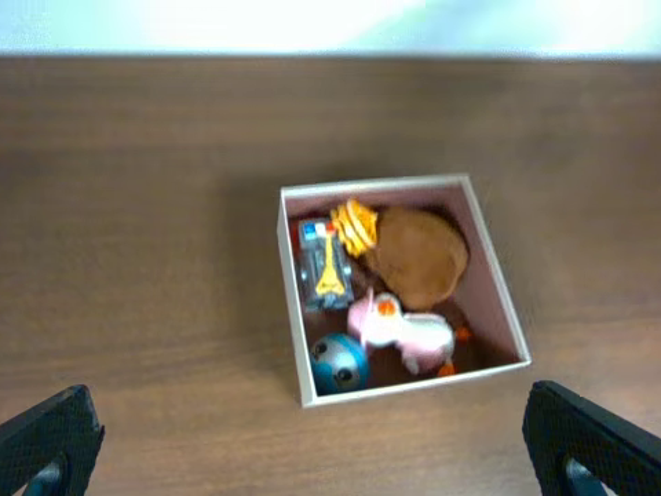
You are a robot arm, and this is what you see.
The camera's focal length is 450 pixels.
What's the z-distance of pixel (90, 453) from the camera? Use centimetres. I'd estimate 9.1 cm.
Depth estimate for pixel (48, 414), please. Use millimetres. The depth is 77 mm.
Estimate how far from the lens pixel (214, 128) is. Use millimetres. 542 mm from the camera.
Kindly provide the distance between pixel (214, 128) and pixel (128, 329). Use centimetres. About 25.8 cm.
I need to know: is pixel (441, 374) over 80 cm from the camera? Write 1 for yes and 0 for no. 0
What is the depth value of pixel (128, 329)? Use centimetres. Depth: 43.2 cm.
